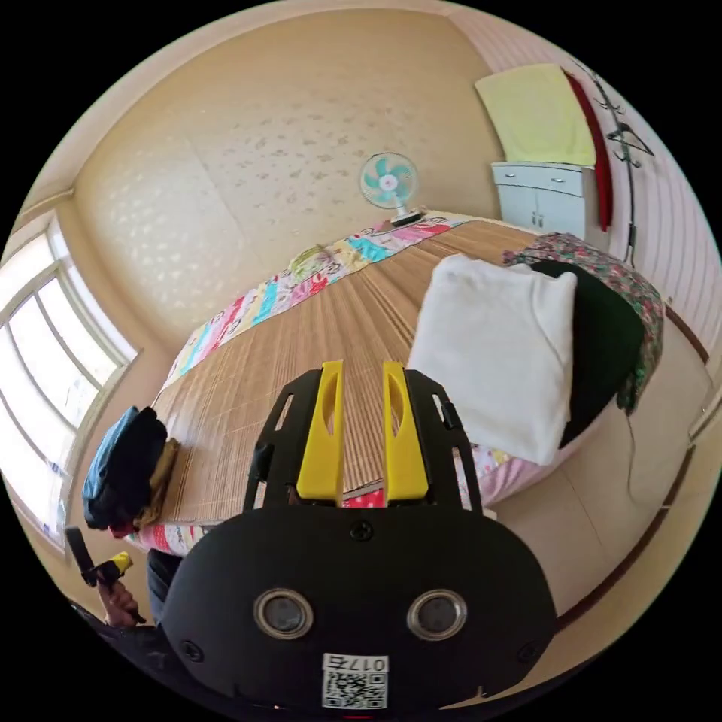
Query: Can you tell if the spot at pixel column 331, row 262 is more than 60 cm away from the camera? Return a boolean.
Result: true
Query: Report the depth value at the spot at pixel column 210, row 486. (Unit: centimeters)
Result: I'd estimate 38.9 cm.
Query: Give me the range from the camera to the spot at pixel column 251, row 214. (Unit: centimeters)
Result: 120.4 cm or so.
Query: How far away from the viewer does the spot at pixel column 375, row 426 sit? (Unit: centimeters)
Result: About 36.1 cm.
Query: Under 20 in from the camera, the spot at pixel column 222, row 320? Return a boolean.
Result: false
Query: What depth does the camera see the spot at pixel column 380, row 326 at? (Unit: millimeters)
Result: Looks like 556 mm.
